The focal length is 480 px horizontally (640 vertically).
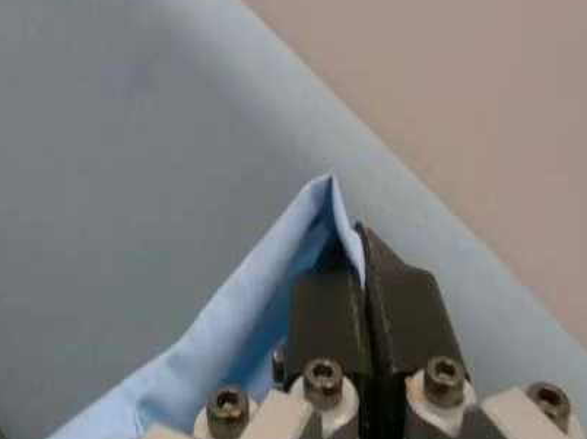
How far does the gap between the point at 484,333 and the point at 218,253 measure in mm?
218

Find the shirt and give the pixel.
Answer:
[136,394]

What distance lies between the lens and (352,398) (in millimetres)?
89

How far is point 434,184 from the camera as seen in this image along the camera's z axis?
0.452 meters

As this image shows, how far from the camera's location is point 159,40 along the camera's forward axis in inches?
16.61

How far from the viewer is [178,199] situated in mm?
412

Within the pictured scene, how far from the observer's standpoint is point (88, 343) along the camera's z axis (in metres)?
0.444

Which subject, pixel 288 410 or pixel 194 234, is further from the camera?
pixel 194 234

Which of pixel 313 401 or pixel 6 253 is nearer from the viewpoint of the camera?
pixel 313 401

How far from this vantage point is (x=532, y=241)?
0.423 meters

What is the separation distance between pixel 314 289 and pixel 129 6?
38.0cm

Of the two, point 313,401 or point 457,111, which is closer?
point 313,401

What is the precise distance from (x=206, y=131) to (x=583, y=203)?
33.3 cm

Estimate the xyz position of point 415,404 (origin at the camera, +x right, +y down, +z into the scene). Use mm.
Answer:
(23, 26, 87)

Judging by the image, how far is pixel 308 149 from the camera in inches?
15.39

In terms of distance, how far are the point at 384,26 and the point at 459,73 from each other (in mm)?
78

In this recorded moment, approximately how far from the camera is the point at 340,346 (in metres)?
0.099

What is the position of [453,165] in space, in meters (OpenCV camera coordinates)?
(0.151, -0.038, 0.446)
